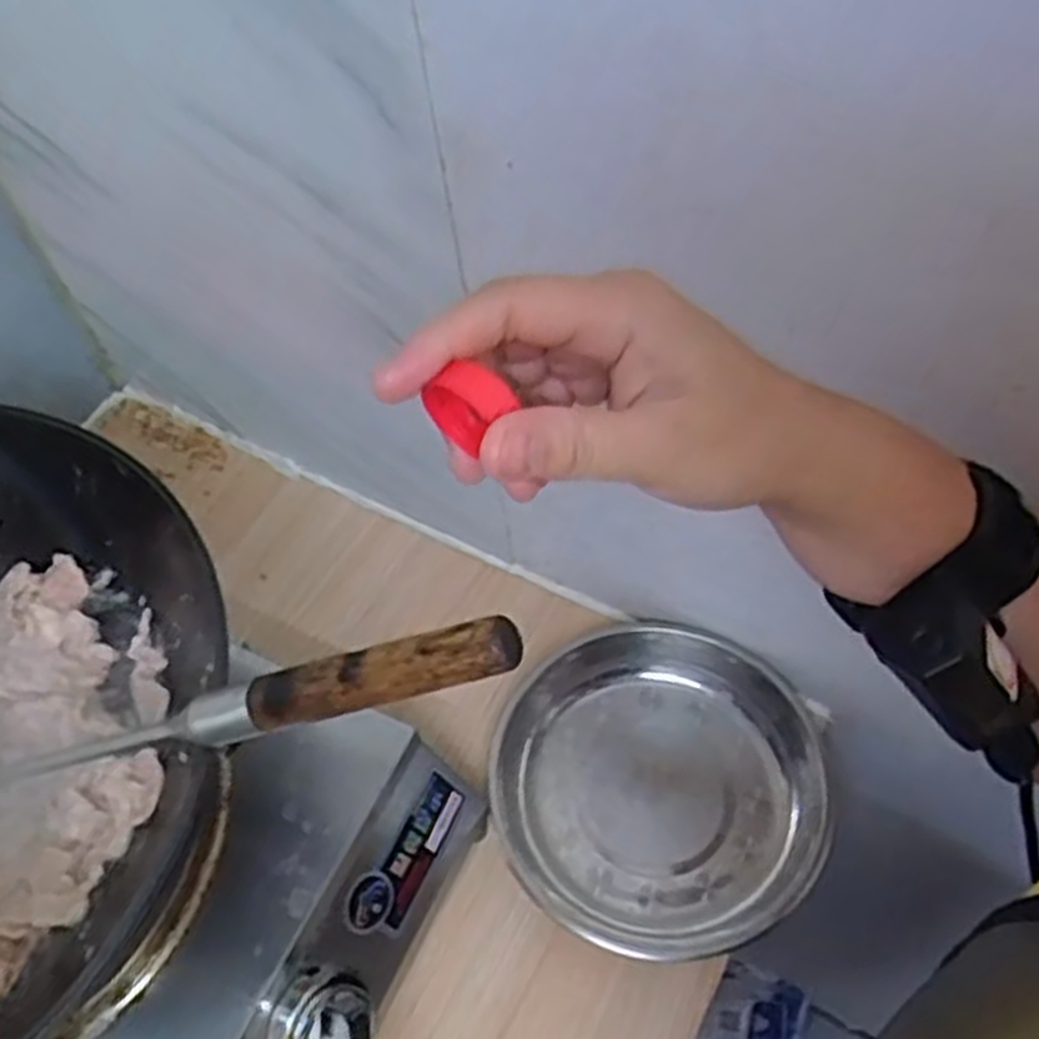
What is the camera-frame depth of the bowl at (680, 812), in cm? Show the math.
Opposite edges: (487, 791), (828, 791)
Real size parallel to the image plane: about 21.9 cm
Size in the image = 828 - 487 = 341 px
Focal length: about 970 px
Depth = focal length * real size / size in the image = 970 * 21.9 / 341 = 62.3 cm
